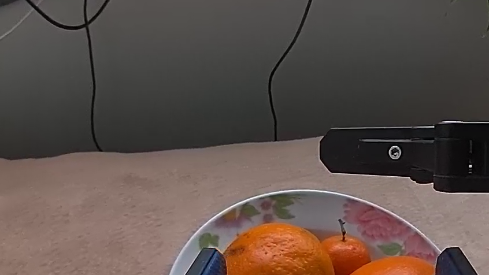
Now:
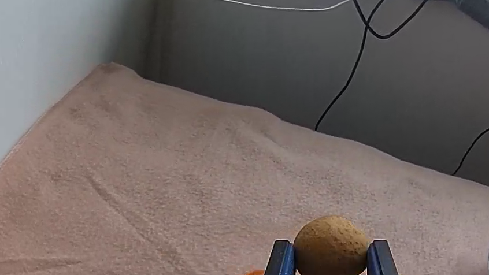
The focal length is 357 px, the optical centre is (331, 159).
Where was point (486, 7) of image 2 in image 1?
out of view
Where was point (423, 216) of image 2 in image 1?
[128, 222]
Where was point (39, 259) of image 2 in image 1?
out of view
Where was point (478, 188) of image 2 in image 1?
[245, 150]
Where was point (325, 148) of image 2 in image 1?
[34, 176]
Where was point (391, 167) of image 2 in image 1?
[105, 169]
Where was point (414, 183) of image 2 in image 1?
[131, 179]
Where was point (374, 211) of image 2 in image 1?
[64, 235]
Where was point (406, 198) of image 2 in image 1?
[111, 204]
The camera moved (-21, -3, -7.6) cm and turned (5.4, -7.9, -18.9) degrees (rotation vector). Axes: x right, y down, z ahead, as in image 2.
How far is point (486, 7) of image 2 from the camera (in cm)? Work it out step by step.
Same point in image 1: out of view, so can't triangulate
Depth ~ 41.4 cm
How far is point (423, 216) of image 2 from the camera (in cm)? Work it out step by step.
Same point in image 1: (128, 222)
Lens distortion: too large to triangulate
Depth ~ 31.8 cm
